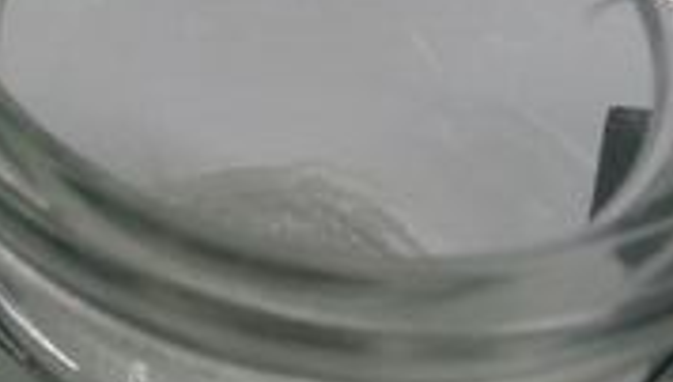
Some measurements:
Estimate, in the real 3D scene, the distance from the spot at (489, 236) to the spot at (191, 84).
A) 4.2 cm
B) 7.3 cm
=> B)
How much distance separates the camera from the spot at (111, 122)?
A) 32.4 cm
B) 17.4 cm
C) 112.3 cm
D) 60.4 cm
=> B)
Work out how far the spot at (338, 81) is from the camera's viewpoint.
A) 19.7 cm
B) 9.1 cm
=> A)
